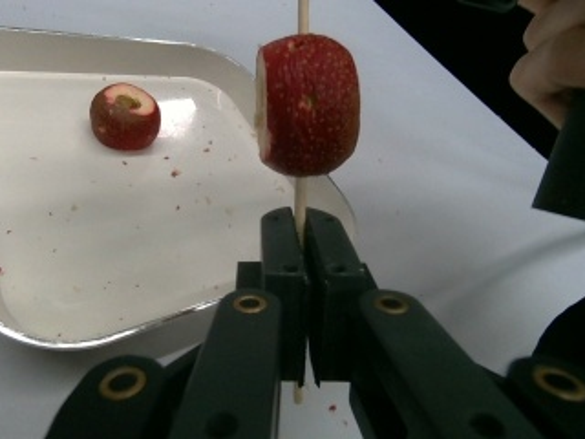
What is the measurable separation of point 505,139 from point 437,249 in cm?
22.8

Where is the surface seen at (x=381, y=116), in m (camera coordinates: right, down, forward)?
(0.068, -0.081, 0.317)

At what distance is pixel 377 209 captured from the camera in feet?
0.772

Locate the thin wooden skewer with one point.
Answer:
[300, 207]

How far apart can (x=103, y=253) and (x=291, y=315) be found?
3.65 inches

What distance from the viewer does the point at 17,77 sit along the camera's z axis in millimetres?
168

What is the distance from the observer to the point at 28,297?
0.115 metres

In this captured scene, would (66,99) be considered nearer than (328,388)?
No

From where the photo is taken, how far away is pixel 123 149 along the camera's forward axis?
0.167 m

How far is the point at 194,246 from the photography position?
156 mm

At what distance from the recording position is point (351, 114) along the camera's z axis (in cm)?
7.8

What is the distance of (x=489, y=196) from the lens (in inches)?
12.18

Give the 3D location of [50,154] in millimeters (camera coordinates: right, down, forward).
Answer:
(-98, -26, 151)

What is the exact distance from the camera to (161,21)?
0.857 ft

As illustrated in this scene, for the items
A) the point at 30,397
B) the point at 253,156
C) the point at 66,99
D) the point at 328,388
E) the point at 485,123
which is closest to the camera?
the point at 30,397

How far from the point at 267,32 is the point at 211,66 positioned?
4.71 inches

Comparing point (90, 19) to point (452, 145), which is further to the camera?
point (452, 145)

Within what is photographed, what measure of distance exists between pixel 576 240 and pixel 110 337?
0.348m
